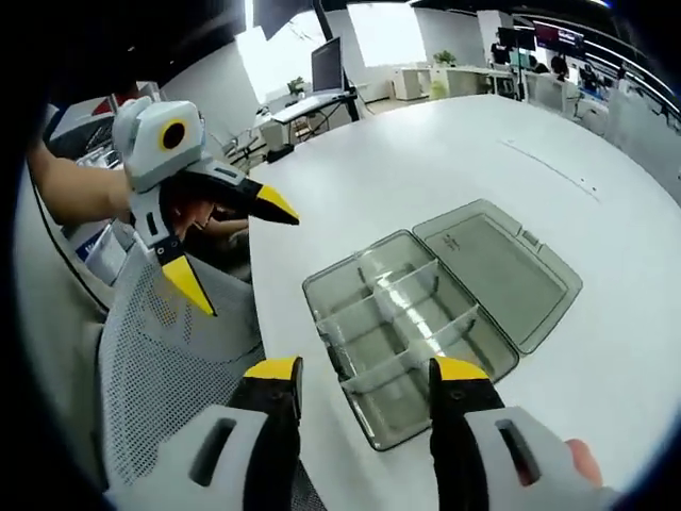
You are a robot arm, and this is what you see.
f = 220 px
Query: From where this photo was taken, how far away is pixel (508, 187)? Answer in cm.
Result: approx. 29.0 centimetres
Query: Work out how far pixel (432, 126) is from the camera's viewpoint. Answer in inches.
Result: approx. 20.6 inches
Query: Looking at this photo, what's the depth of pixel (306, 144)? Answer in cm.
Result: approx. 65.6 centimetres
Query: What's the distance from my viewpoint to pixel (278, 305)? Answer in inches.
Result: approx. 10.2 inches
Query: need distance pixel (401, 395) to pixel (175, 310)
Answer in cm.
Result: approx. 25.0 centimetres
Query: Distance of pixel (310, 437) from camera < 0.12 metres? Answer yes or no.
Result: no
